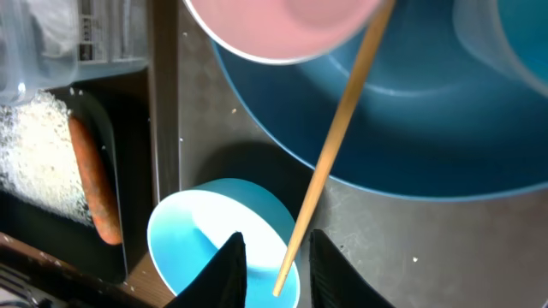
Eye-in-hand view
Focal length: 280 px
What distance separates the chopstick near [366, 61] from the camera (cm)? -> 12.2cm
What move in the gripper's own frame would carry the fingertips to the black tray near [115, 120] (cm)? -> left 11.3cm; up 1.0cm; forward 11.8cm
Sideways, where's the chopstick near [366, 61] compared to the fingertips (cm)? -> right 4.1cm
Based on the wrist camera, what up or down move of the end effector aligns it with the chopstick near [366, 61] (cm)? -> up 5.7cm
